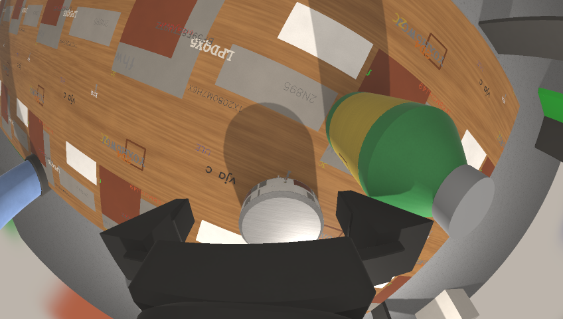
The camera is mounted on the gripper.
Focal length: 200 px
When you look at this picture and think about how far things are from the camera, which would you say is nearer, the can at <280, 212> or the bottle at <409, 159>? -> bottle
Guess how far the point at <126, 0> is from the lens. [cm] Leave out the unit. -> 13.0
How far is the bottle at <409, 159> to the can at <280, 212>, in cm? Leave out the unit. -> 12.8
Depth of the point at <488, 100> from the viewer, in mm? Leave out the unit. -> 172
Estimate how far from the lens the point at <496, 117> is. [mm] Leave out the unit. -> 181
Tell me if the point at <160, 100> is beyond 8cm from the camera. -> Yes
